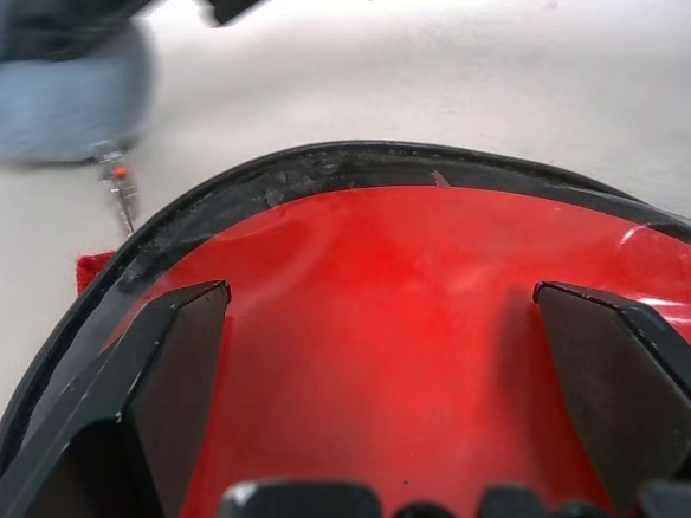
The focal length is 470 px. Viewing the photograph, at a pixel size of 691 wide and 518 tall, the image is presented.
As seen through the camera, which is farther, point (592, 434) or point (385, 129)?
point (385, 129)

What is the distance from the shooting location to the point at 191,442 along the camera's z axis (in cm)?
7.5

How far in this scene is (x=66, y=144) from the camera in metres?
0.16

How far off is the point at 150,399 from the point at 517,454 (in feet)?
0.23

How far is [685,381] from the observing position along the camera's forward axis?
63 millimetres

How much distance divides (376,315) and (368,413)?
2.3 cm

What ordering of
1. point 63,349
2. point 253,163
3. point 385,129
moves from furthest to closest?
point 385,129
point 253,163
point 63,349

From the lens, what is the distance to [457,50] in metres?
0.22

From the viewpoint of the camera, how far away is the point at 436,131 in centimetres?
18.2

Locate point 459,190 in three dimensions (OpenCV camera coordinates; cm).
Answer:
(3.2, -1.9, 12.9)

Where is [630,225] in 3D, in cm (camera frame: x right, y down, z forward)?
(7.5, -0.9, 12.2)

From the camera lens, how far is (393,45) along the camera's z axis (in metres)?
0.22

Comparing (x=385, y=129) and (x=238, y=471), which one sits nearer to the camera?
(x=238, y=471)

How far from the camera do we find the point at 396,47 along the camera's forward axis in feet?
0.71

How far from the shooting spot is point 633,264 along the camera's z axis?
11.6cm

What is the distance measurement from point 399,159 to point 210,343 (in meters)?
0.08

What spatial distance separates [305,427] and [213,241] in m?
0.05

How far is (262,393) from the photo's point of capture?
3.86 inches

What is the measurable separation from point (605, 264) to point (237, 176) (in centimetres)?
10.0

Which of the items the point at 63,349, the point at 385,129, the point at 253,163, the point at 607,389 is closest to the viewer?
the point at 607,389

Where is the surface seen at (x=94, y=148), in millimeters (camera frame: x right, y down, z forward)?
(-87, -38, 160)

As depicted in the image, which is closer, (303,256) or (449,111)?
(303,256)

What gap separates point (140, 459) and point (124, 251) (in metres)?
0.07
